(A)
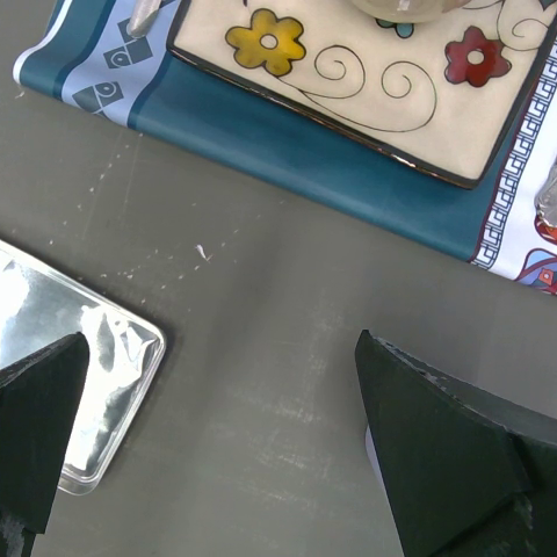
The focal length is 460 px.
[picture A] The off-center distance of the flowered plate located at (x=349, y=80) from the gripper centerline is 8 cm to the right.
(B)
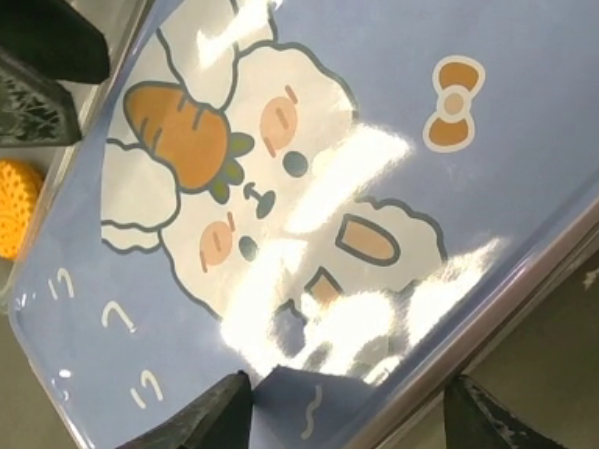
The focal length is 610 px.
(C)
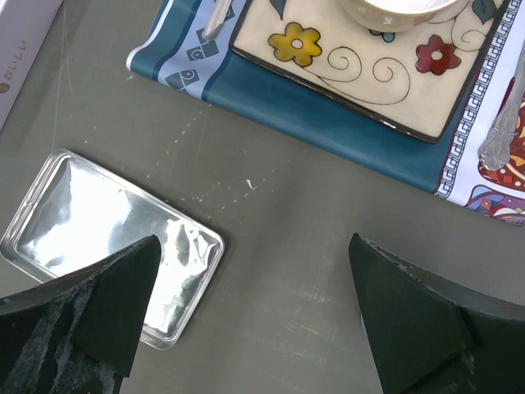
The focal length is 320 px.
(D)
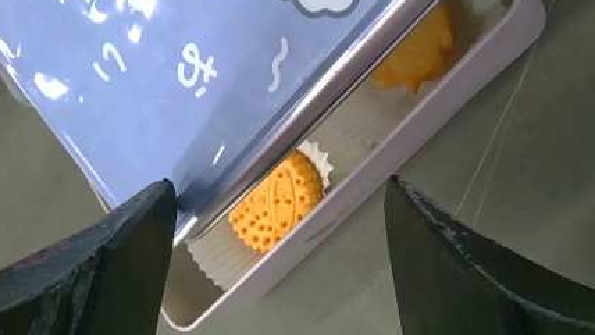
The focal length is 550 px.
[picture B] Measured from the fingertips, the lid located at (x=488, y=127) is 7 cm away.
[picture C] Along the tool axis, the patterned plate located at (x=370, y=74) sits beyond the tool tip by 20 cm.
